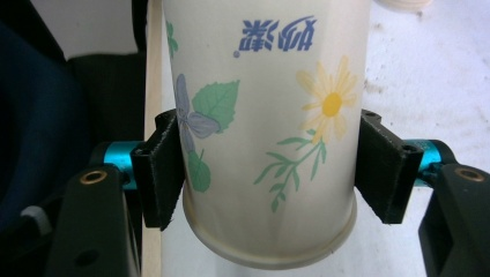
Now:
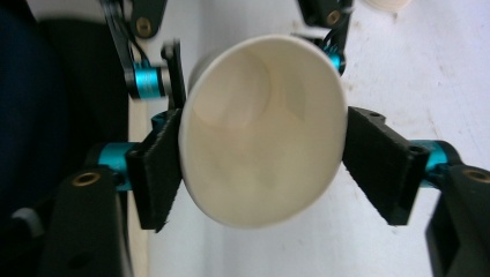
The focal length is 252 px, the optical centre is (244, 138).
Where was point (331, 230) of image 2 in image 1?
[379, 254]
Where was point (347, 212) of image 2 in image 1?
[396, 232]
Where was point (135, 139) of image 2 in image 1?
hidden
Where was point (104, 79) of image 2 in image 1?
[124, 108]
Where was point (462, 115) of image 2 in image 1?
out of view
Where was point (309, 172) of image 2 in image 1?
[346, 171]
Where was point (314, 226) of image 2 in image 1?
[358, 250]
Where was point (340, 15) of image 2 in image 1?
moved
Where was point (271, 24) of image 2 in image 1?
hidden
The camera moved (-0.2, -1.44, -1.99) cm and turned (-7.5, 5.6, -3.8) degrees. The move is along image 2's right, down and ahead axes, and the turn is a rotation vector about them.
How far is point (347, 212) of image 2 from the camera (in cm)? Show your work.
Match in image 1: (396, 232)
Lens distortion: small
Without the rotation = (396, 232) rotated by (7.5, -5.6, 3.8) degrees = (354, 200)
Shift in y = 200 - 212 = -12 px
Pixels from centre = 200 - 138 = 62 px
Depth = (focal length · move down - pixels from centre · move ahead) / shift = (252 · (-1.44) - 62 · (-1.99)) / (-12) = (-362.88 - (-123.38)) / (-12) = -239.5 / (-12) = 20.0 cm
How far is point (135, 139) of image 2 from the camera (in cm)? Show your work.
Match in image 1: hidden, so can't triangulate
Estimated depth ≈ 19.6 cm
